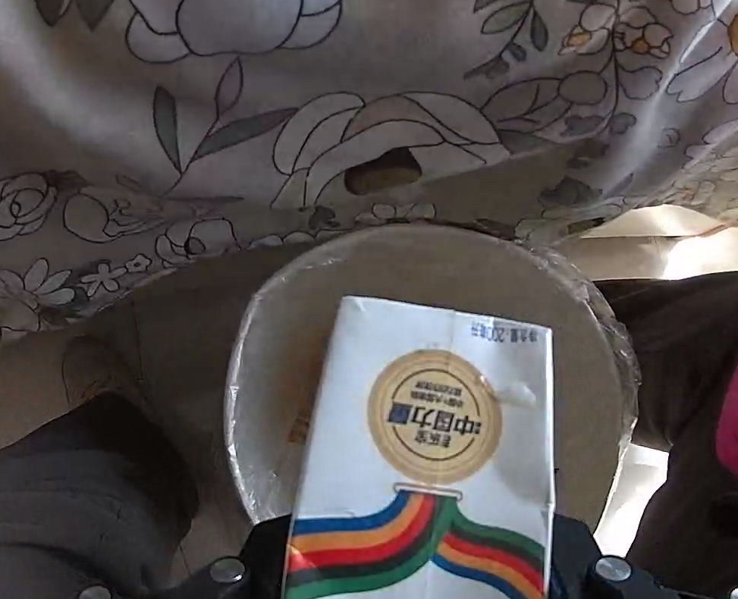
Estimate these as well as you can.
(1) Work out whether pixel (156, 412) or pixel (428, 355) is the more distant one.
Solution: pixel (156, 412)
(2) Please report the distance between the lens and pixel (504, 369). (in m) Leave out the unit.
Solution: 0.091
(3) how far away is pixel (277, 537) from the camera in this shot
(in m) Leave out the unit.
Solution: 0.082
